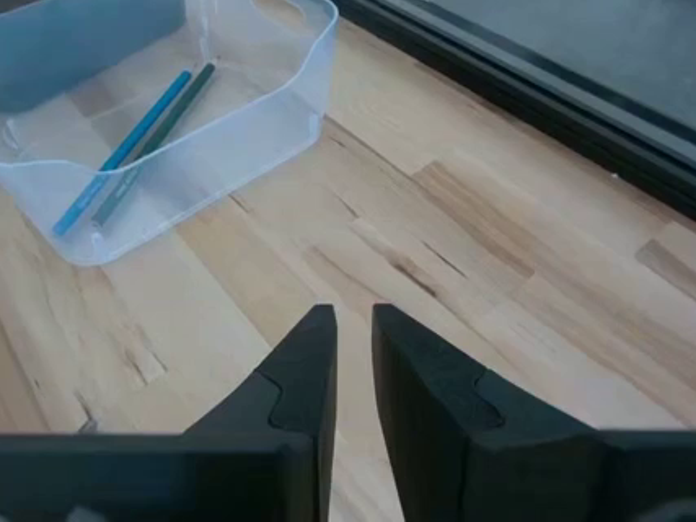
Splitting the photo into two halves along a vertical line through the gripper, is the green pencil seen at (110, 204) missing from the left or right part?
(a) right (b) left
a
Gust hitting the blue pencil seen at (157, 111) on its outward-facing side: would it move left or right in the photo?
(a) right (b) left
a
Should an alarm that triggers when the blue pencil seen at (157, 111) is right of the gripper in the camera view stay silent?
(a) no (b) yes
b
